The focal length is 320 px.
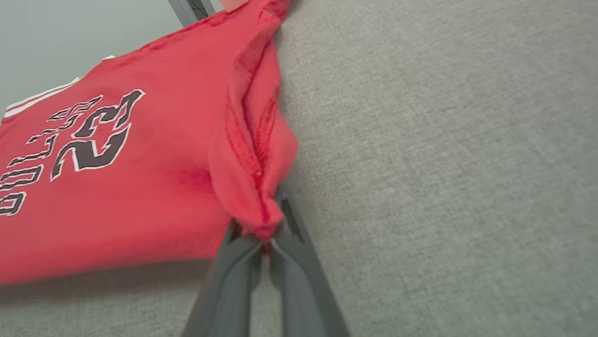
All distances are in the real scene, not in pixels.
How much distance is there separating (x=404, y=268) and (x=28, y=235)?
208 mm

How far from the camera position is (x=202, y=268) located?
0.148 m

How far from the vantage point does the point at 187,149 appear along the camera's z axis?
0.174m

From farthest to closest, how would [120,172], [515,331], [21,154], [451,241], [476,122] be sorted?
[21,154], [120,172], [476,122], [451,241], [515,331]

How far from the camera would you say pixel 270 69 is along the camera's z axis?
0.203 metres

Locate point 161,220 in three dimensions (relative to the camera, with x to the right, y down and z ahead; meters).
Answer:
(-0.065, 0.025, 0.149)

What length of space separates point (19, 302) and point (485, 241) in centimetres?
24.0

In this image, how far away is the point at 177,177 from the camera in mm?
170

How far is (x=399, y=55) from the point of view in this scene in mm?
201

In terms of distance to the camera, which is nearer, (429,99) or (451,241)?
(451,241)

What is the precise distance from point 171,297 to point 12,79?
2.818 ft

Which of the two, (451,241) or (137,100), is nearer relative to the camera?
(451,241)

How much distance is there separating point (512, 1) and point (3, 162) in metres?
0.431

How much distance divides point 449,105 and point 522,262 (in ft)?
0.265

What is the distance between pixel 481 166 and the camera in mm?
141

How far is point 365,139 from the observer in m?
0.167

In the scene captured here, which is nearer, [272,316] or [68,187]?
[272,316]

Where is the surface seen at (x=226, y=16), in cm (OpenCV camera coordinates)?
(-7.4, -15.5, 32.6)

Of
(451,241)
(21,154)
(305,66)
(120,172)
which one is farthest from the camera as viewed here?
(21,154)

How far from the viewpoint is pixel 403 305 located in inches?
4.65

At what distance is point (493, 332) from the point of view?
0.106 metres

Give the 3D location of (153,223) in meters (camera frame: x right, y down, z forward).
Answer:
(-0.070, 0.026, 0.149)

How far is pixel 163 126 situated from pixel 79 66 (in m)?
0.686
